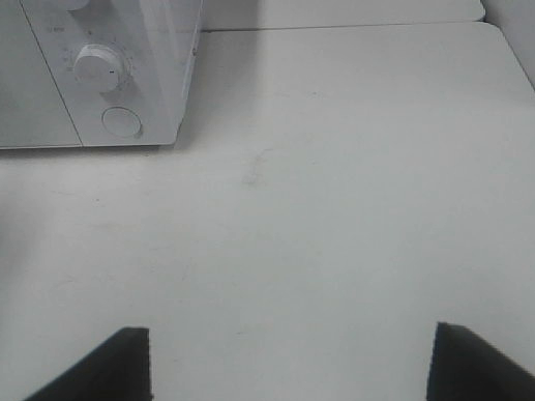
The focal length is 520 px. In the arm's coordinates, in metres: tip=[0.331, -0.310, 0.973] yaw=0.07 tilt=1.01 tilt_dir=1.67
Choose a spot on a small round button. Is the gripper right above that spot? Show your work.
Small round button: pixel (120, 121)
Going straight down, the gripper lands: below the image
Error right in the image ≈ -0.163 m
Error up in the image ≈ 0.330 m
Image right, in the arm's axes = (cos(yaw), sin(yaw)) = (cos(0.07), sin(0.07)) = (0.998, 0.070)
Image up, in the arm's axes = (-sin(yaw), cos(yaw)) = (-0.070, 0.998)
Move = error right · image right + error up · image up = -0.163 · (0.998, 0.070) + 0.330 · (-0.070, 0.998) = (-0.186, 0.318) m
New position = tip + move = (0.331, -0.310) + (-0.186, 0.318) = (0.145, 0.008) m
Length of the move = √((-0.186)² + 0.318²) = 0.368 m
Lined up (within 0.02 m)? 0.368 ≥ 0.02, so no
